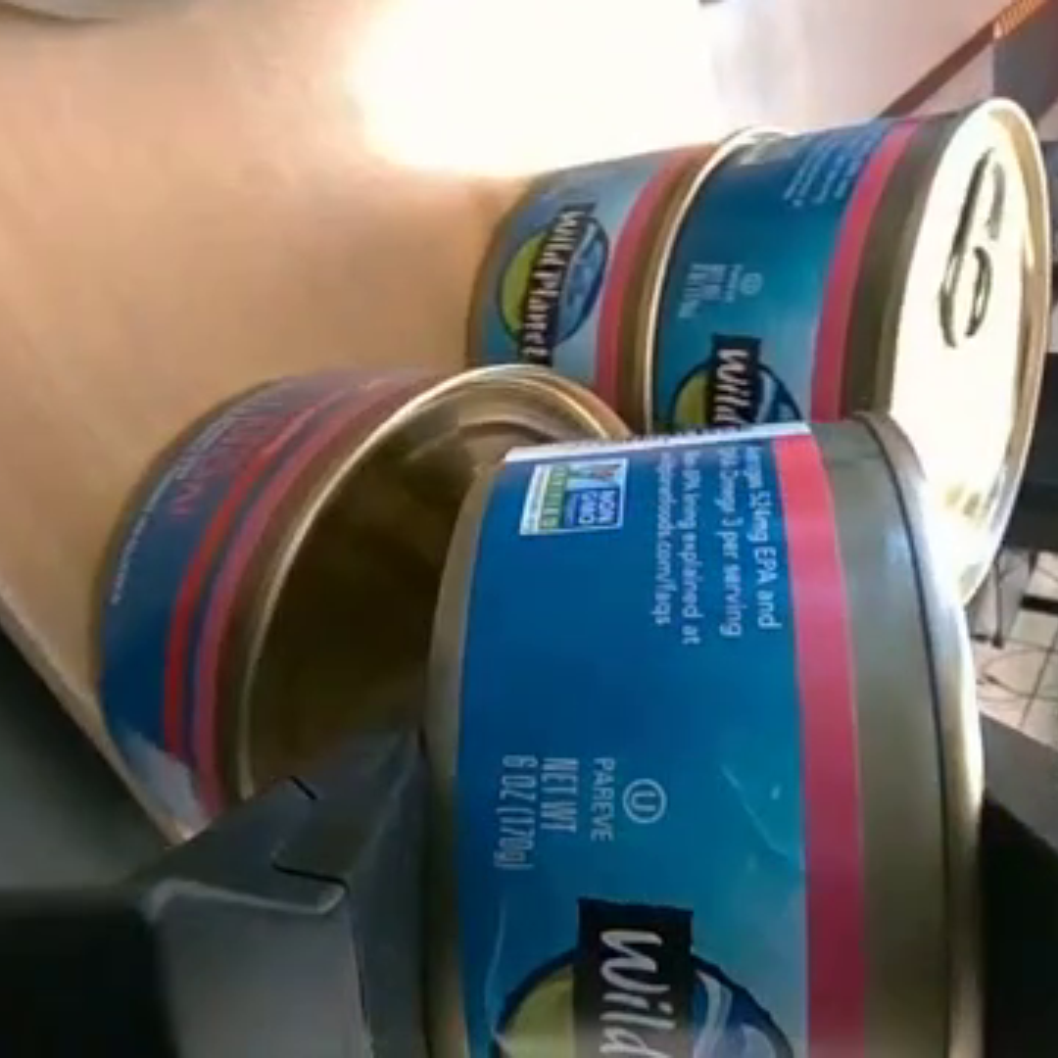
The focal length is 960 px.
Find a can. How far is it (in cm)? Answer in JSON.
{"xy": [706, 765], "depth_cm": 7.5}
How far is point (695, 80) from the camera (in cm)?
23.1
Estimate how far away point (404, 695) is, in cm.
11.8
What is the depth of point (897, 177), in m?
0.141
